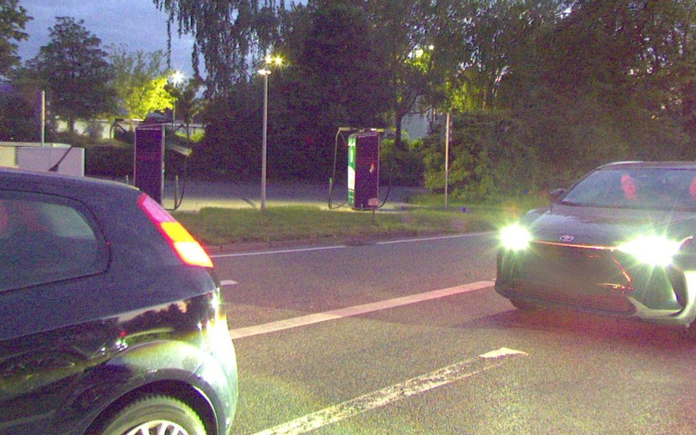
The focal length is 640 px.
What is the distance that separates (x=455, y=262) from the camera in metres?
10.3

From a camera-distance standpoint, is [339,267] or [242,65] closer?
[339,267]

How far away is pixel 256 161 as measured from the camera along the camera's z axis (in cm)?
3476

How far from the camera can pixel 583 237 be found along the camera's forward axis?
19.6 feet

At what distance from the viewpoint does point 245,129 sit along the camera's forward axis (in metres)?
34.7

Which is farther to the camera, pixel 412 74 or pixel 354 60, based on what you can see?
pixel 412 74

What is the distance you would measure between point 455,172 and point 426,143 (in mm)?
2017

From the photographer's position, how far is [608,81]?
29.7 meters

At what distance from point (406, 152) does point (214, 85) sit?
49.5 ft

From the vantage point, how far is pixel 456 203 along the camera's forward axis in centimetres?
2281

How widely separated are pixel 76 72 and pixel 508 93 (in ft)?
123

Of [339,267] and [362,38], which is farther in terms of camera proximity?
[362,38]

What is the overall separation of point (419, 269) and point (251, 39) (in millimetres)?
24949

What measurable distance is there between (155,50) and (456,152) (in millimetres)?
52610

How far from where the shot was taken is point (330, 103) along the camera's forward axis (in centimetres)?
3828

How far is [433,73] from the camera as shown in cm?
4082

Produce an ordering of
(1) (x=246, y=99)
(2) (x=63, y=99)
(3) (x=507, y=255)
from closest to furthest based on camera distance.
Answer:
(3) (x=507, y=255) → (1) (x=246, y=99) → (2) (x=63, y=99)

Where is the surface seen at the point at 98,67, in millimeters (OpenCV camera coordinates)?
(-17907, -10309, 43557)

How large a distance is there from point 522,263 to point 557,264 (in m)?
0.31

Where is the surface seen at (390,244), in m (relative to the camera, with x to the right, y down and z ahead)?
(0.76, 0.48, 12.25)

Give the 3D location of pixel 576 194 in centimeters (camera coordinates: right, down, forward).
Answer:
(262, -27, 775)

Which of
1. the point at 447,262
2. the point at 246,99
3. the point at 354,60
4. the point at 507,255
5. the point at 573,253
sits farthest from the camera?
the point at 354,60

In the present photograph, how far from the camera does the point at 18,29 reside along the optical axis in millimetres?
21142
